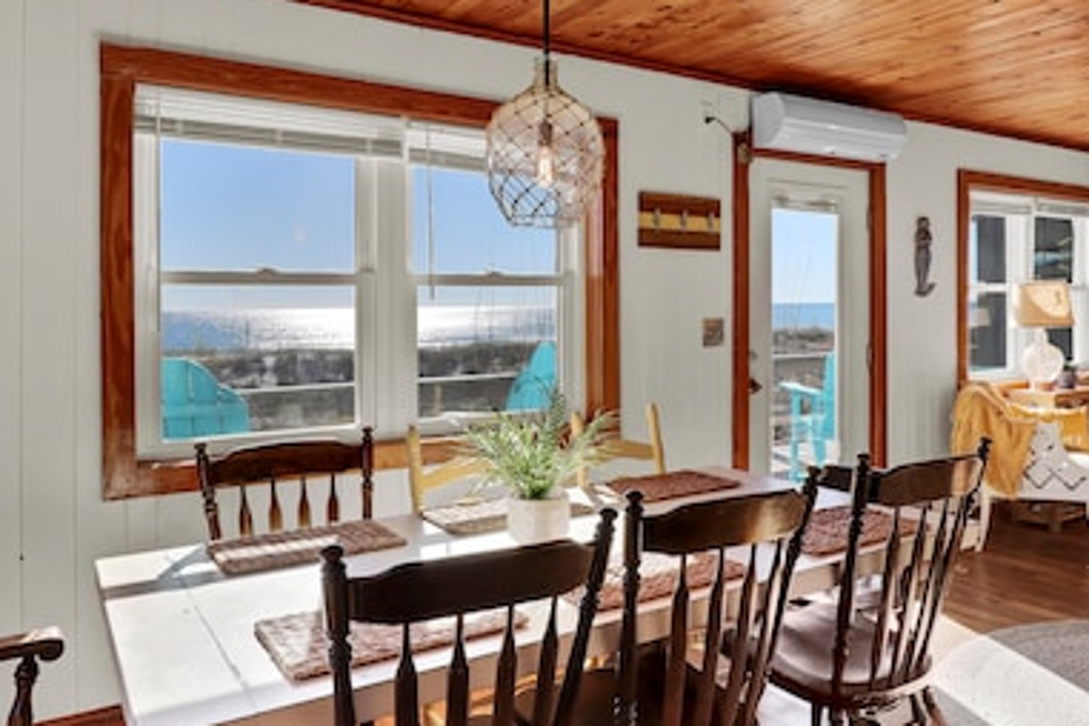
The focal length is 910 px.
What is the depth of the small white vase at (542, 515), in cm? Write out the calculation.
Edges: (506, 518), (570, 518)
True span ~ 15.0 cm
Span in the image = 570 - 506 = 64 px
Depth = focal length * true span / span in the image = 910 * 15.0 / 64 = 213.3 cm
